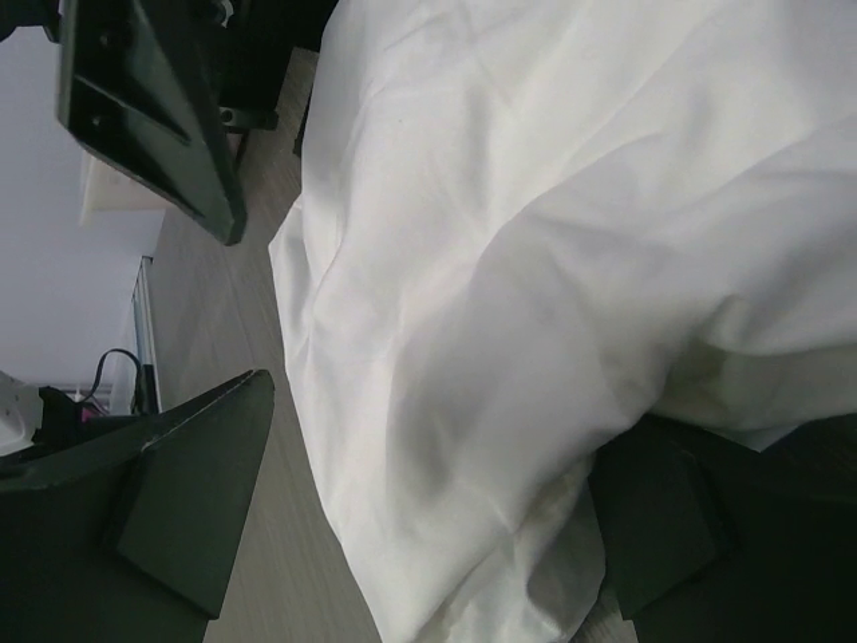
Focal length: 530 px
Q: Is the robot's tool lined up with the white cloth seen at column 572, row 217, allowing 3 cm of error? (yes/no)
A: no
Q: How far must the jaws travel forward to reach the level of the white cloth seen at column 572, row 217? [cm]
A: About 0.9 cm, forward only.
